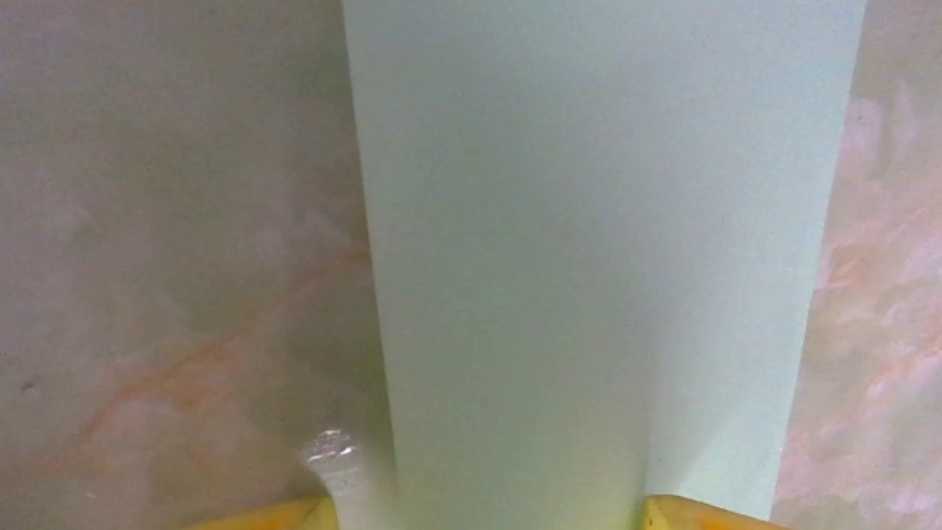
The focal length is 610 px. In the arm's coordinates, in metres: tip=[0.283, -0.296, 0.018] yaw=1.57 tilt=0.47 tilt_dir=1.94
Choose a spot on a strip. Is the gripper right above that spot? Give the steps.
Strip: pixel (602, 235)
Spot straight below the gripper: (476, 477)
Error right in the image ~ 0.020 m
Error up in the image ~ 0.038 m
Image right, in the arm's axes = (cos(yaw), sin(yaw)) = (cos(1.57), sin(1.57)) = (0.001, 1.000)
Image up, in the arm's axes = (-sin(yaw), cos(yaw)) = (-1.000, 0.001)
Move = error right * image right + error up * image up = 0.020 * (0.001, 1.000) + 0.038 * (-1.000, 0.001) = (-0.038, 0.020) m
New position = tip + move = (0.283, -0.296) + (-0.038, 0.020) = (0.245, -0.276) m
Distance to move = sqrt((-0.038)**2 + 0.020**2) = 0.043 m
Lined up (within 0.02 m)? 0.043 >= 0.02, so no
